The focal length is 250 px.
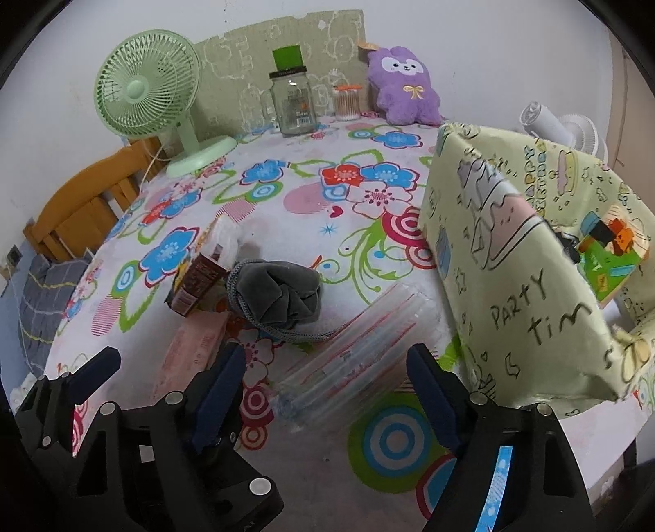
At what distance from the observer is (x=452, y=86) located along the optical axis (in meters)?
0.45

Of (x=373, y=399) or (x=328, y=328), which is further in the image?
(x=328, y=328)

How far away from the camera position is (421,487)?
8.9cm

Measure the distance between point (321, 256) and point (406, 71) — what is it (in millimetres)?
461

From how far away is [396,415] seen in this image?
11.9cm

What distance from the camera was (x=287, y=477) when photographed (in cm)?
10.3

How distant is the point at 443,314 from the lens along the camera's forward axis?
153mm

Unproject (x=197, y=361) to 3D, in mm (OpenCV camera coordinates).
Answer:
(-84, 54, 146)

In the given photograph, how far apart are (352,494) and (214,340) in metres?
0.13

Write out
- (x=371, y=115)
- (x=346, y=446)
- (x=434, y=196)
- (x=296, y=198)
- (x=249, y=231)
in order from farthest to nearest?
(x=371, y=115) > (x=296, y=198) > (x=249, y=231) > (x=434, y=196) > (x=346, y=446)

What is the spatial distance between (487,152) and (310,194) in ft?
0.63

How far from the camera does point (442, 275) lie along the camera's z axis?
0.15 metres

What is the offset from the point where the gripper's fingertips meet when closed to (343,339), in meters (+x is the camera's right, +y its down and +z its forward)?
(0.009, -0.005, 0.003)

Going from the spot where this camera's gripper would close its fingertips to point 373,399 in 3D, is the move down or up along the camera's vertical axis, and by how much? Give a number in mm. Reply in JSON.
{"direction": "down", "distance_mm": 30}

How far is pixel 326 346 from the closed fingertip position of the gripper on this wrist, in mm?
3

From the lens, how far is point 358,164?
30.5 centimetres

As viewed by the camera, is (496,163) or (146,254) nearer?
(496,163)

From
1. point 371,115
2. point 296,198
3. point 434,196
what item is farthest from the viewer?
point 371,115

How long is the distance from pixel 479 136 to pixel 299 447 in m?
0.21

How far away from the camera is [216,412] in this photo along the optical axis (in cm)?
7.9

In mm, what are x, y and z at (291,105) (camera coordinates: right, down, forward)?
(-63, -321, 379)

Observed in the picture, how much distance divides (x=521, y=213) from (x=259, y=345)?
0.16 metres

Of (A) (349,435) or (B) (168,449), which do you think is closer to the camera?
(B) (168,449)

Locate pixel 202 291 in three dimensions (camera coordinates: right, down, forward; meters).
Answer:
(-0.084, 0.007, 0.159)

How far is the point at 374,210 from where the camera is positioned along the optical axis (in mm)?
235

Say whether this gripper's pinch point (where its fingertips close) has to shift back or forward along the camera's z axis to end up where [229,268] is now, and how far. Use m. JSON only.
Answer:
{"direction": "forward", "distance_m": 0.022}

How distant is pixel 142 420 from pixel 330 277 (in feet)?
0.51
